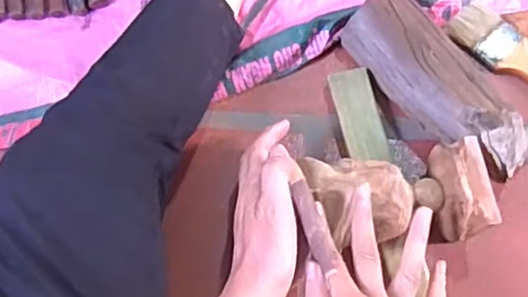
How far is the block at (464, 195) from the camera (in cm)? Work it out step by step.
Edges: (441, 143), (466, 240)
Real span ≈ 8.2 cm
Apparent span = √((466 - 441)² + (240 - 143)²) = 100 px
Focal length ≈ 610 px
Distance from the camera = focal length × real span / apparent span = 610 × 8.2 / 100 = 50.0 cm
